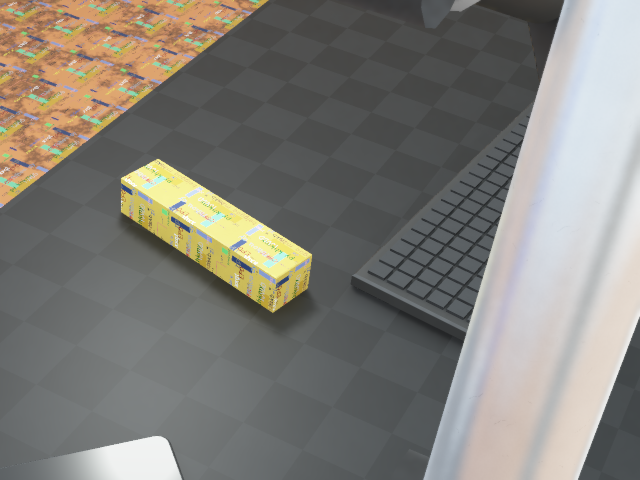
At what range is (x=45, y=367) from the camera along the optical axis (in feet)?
2.860

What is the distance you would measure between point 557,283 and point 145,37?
9.168ft

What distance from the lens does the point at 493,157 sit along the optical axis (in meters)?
1.132

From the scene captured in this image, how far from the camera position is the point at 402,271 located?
0.982 m

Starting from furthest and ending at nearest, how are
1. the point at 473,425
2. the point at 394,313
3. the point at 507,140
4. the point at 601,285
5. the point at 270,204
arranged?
1. the point at 507,140
2. the point at 270,204
3. the point at 394,313
4. the point at 473,425
5. the point at 601,285

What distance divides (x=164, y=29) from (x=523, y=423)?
2.816m

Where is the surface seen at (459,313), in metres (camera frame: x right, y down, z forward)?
(0.114, 0.060, 0.946)

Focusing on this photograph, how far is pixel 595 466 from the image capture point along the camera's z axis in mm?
855

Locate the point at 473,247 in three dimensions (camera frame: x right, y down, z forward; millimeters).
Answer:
(136, 7, 1021)

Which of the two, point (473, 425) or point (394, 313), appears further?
point (394, 313)

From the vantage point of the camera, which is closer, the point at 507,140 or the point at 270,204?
the point at 270,204

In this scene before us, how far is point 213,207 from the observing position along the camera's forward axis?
3.231ft

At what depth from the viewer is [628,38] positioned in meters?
0.432

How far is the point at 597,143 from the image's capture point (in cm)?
45.3

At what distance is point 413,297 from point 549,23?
369 mm

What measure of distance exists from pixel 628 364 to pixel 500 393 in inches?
18.27

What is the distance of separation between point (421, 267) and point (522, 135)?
253 mm

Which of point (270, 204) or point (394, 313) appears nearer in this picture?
point (394, 313)

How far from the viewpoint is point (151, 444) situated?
0.814 m

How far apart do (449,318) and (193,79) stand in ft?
1.411

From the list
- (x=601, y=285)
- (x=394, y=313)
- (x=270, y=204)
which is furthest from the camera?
(x=270, y=204)

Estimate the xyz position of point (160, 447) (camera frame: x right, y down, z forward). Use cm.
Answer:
(-11.2, 14.6, 81.3)

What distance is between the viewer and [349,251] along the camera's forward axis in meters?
1.020
